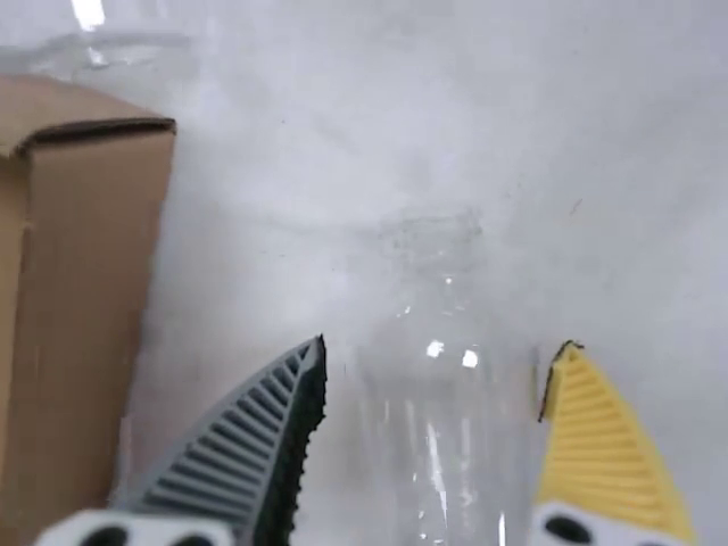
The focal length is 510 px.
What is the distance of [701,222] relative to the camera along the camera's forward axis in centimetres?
13.1

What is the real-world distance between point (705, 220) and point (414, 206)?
7.4 cm

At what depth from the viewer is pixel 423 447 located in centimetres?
15.6

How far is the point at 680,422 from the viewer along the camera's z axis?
0.478 ft

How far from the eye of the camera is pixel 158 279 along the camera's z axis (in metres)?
0.146

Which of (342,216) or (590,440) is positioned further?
(342,216)

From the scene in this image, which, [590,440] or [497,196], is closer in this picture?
[590,440]

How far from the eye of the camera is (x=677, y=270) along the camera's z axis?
0.441 ft

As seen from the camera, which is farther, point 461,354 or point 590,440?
point 461,354

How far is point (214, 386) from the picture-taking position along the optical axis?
15.5cm

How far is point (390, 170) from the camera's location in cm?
13.2

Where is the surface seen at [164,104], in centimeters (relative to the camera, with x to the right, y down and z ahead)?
(-5.2, -4.4, 13.3)

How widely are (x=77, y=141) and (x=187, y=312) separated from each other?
62mm

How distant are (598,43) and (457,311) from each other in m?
0.073

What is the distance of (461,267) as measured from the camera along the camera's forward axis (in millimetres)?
137

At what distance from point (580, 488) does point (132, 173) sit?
112 mm

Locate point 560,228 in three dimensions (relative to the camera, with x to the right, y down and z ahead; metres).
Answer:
(0.050, -0.012, 0.133)

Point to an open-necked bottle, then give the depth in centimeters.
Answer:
(444, 432), 15.4 centimeters
